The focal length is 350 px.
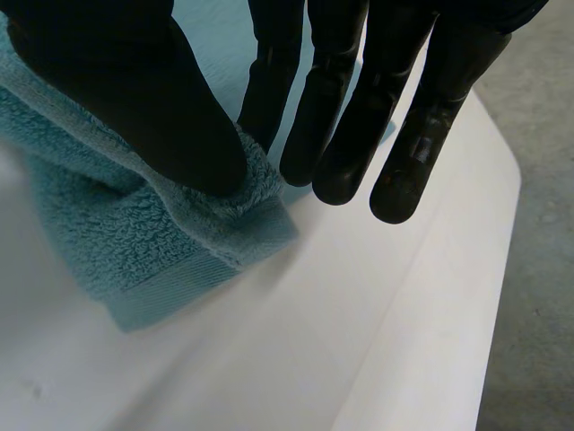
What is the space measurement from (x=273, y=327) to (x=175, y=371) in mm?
55

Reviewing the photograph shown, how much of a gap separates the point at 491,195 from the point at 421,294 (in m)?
0.245

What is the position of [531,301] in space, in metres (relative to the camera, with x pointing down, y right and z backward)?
(0.180, 0.503, -0.711)

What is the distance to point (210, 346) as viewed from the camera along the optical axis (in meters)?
0.163

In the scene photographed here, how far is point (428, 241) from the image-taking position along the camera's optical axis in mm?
314

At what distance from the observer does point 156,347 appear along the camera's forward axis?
0.148 metres

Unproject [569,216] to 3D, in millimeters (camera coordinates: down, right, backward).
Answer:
(7, 486, -595)

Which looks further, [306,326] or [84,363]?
[306,326]

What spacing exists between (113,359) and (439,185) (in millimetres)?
328

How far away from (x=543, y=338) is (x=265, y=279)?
2.676 feet

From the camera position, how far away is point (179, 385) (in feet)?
0.491

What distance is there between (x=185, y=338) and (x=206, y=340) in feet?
0.035

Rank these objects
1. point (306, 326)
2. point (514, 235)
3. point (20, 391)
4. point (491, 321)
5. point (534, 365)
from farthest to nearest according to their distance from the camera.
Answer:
point (534, 365)
point (514, 235)
point (491, 321)
point (306, 326)
point (20, 391)

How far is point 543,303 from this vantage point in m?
0.700

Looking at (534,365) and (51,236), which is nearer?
(51,236)

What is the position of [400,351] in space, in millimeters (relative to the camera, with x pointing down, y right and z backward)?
(98, 82, -249)

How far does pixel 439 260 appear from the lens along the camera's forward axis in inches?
12.46

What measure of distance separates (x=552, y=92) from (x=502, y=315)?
482mm

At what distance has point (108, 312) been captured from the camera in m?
0.141

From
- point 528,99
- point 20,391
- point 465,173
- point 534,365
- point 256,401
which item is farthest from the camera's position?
point 534,365

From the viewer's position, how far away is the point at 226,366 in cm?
16.5

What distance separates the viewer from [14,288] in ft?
0.410

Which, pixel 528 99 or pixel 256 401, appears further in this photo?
pixel 528 99
